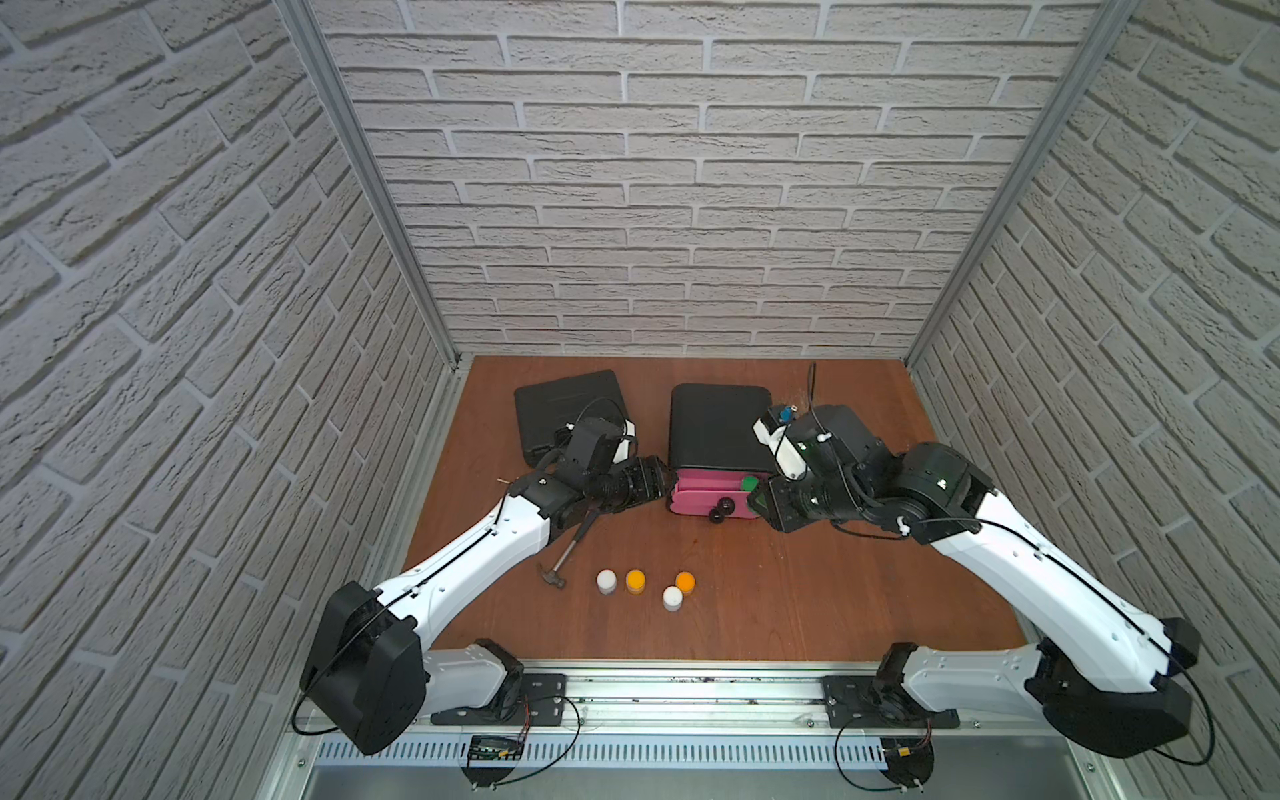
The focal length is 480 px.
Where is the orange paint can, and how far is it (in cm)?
(685, 581), 85.3 cm
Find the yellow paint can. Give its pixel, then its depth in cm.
(635, 582), 84.9 cm
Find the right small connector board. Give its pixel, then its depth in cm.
(910, 759), 71.1 cm
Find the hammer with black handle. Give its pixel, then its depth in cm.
(553, 577), 87.2 cm
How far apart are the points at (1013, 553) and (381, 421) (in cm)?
101.8
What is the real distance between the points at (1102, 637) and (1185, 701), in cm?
6.7
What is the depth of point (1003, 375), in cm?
94.0
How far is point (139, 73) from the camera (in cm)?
49.8
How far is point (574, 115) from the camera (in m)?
0.827
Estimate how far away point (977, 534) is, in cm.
40.5
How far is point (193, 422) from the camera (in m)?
0.563
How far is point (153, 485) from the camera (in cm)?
52.2
